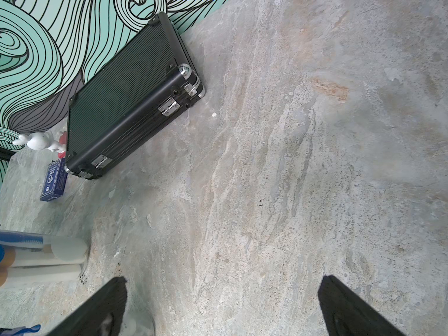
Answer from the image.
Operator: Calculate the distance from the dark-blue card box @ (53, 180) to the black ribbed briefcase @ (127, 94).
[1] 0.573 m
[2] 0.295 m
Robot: 2
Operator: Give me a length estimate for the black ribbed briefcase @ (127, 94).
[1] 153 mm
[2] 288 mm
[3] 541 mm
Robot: 2
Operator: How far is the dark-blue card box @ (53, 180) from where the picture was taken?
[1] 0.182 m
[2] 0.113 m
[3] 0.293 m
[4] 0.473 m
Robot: 4
